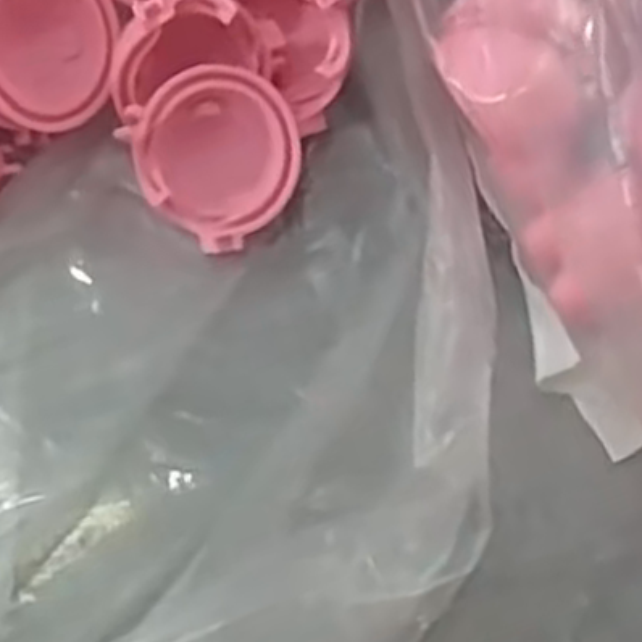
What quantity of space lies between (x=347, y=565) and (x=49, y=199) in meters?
0.084

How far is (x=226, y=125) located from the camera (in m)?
0.213

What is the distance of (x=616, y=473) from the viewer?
0.214 meters

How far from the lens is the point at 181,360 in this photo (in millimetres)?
208

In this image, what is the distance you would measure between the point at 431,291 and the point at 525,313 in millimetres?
31

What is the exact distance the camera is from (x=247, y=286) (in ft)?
0.706

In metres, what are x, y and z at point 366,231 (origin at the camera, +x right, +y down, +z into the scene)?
(0.008, -0.017, 0.223)

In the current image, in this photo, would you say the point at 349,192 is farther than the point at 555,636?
Yes

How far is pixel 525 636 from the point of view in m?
0.205

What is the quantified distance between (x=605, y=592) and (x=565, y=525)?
0.041ft

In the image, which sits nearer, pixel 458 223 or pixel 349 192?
pixel 458 223

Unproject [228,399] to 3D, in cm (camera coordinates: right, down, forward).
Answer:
(-1.6, 1.3, 20.7)

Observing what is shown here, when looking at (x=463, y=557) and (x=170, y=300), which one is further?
(x=170, y=300)

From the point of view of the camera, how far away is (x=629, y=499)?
21.3 cm

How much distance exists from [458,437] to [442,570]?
0.067 ft

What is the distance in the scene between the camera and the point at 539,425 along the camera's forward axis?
0.701ft

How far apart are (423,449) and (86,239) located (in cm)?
7.4

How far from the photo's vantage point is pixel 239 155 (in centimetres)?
21.4

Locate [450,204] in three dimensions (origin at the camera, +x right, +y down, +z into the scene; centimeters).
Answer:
(2.2, -2.0, 20.1)

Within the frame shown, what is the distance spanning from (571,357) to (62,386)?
0.089 meters

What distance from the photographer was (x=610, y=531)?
21.1 centimetres
